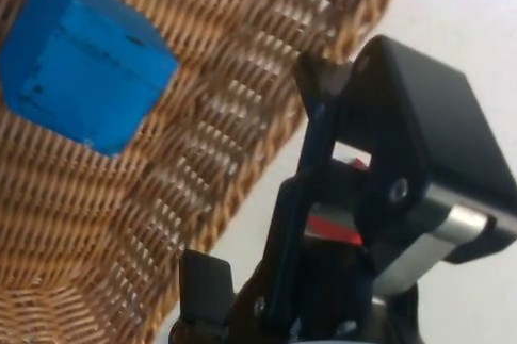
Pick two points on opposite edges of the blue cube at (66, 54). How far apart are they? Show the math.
Real span: about 7.0 cm
Opposite edges: (13, 26), (155, 102)
Span in the image = sqrt((155 - 13)^2 + (102 - 26)^2) = 161 px
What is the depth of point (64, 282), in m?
0.386
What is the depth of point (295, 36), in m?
0.295
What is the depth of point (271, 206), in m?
0.408
